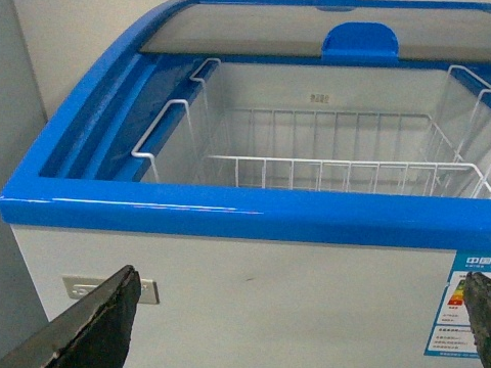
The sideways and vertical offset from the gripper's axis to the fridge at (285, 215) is 4mm right and 66mm down.
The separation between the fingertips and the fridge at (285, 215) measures 152mm.
